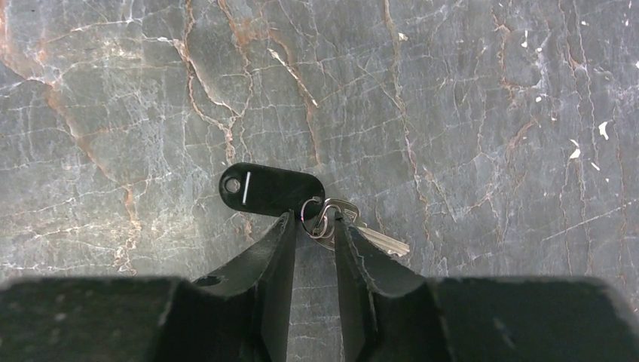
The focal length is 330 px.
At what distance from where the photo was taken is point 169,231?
0.142 metres

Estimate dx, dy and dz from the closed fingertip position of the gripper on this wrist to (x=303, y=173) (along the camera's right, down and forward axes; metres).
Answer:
(-0.005, -0.021, 0.003)

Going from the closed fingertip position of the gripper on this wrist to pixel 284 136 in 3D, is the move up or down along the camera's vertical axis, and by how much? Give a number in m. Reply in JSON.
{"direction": "up", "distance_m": 0.038}

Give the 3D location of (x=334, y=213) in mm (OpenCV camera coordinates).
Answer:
(8, 15, 157)

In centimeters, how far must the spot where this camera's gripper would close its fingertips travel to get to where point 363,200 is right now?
2.9

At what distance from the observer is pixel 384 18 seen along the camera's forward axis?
0.520ft

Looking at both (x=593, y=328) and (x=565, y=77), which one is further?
(x=565, y=77)

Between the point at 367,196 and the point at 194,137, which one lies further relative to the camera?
the point at 367,196

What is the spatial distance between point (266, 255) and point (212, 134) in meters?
0.073

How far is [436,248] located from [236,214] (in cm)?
10.6

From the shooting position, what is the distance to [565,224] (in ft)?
0.636

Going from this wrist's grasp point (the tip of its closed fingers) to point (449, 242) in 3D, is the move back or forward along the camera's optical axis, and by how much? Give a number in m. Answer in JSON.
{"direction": "forward", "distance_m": 0.026}

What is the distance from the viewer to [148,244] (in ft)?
0.461

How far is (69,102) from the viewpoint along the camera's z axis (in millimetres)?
130

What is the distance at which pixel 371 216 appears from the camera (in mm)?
164

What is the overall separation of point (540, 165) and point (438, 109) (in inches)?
2.91

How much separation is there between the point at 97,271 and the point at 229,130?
0.268 ft

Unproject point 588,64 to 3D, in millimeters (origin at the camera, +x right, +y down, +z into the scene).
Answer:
(159, -69, 190)

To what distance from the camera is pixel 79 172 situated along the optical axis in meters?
0.133

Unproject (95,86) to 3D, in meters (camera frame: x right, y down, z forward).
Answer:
(-0.091, -0.039, 0.132)

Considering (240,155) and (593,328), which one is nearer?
(593,328)

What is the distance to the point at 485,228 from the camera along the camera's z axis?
0.593 ft

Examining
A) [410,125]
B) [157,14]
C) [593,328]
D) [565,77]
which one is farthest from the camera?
[565,77]

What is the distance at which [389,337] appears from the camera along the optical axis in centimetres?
5.5

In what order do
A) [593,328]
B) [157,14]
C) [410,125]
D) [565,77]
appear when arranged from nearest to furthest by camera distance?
[593,328], [157,14], [410,125], [565,77]

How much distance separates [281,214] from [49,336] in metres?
0.111

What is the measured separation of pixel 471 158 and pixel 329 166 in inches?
3.13
